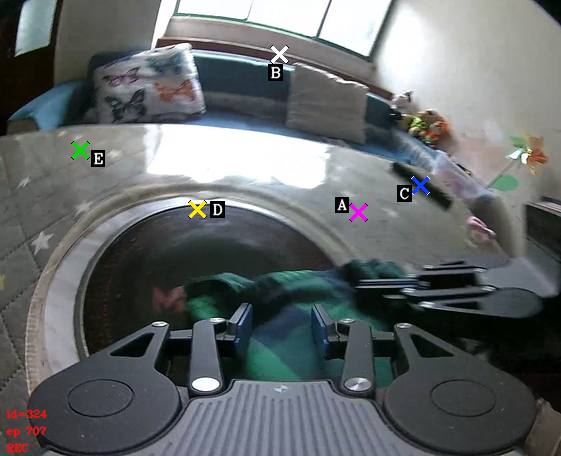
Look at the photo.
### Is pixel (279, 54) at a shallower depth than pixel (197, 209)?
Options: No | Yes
No

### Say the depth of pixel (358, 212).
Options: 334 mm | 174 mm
334 mm

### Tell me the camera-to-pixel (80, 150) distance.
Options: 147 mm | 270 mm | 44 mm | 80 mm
270 mm

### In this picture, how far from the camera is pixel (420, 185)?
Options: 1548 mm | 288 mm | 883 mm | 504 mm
504 mm

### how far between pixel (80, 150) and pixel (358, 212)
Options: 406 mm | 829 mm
406 mm

